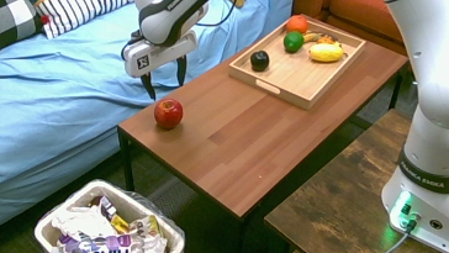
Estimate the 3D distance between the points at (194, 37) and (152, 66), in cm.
13.2
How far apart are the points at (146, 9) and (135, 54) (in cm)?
17.3
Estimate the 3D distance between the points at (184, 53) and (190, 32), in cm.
6.1
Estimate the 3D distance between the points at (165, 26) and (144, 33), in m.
0.059
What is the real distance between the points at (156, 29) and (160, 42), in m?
0.034
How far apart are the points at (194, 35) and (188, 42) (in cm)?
2.5
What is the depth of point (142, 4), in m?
1.118
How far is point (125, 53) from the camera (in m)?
1.165
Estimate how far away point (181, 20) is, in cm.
99.3
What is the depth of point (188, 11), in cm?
97.6
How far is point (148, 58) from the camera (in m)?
1.197
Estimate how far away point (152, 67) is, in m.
1.215
